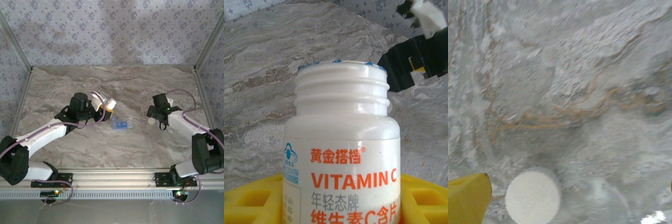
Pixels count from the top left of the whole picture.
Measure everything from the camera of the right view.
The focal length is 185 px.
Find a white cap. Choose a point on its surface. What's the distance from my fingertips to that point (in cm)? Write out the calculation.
Where the fingertips would meet: pixel (581, 180), depth ≈ 9.3 cm
White cap: pixel (532, 197), depth ≈ 13.4 cm
Ahead = object depth - fingertip depth = 13.4 - 9.3 = 4.1 cm
Right of the fingertips ≈ -3.5 cm
Down from the fingertips ≈ 2.8 cm
Distance = sqrt(ahead^2 + right^2 + down^2) = sqrt(4.1^2 + (-3.5)^2 + 2.8^2) = 6.1 cm
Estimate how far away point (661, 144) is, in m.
0.151
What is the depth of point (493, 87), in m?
0.159
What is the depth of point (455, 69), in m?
0.161
